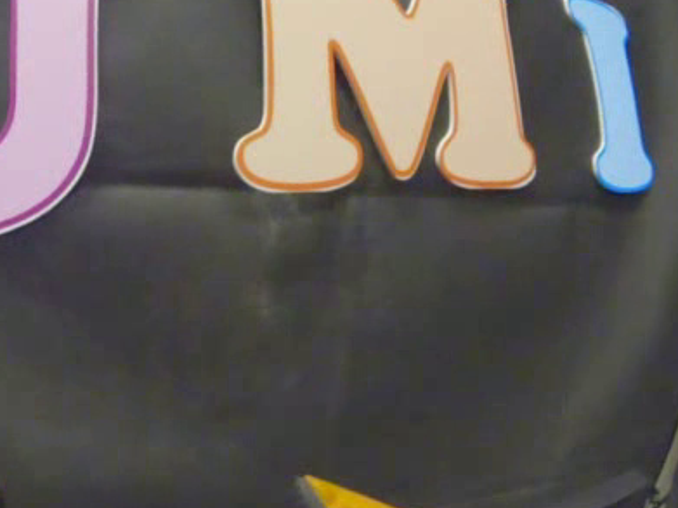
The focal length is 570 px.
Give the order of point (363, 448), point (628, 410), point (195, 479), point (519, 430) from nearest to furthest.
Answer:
point (195, 479) → point (363, 448) → point (519, 430) → point (628, 410)

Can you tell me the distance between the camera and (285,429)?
45.9cm

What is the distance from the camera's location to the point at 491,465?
1.832 feet

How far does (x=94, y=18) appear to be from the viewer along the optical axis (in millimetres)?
372

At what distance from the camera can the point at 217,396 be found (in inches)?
17.10

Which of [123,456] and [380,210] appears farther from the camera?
[380,210]

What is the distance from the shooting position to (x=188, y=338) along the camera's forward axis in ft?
1.382

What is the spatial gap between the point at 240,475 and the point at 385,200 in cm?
29.3

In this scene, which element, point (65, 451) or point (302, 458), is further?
point (302, 458)

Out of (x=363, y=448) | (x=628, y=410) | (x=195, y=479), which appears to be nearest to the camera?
(x=195, y=479)

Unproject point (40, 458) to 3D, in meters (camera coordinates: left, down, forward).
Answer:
(0.228, 0.193, 0.381)

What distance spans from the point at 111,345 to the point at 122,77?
0.779 feet

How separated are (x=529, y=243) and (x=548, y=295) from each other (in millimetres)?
69

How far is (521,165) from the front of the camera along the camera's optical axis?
0.537m

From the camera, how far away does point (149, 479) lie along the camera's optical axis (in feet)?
1.369

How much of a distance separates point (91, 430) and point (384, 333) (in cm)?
26.1

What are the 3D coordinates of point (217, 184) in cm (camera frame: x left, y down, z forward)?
(9.0, -6.1, 42.0)

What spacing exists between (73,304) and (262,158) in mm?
192

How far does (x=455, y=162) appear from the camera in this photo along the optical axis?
19.61 inches

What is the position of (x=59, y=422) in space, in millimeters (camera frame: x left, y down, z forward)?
(210, 154, 387)

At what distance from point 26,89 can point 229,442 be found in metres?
0.364

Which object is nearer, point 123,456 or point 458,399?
point 123,456

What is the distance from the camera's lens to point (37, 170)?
0.367 m
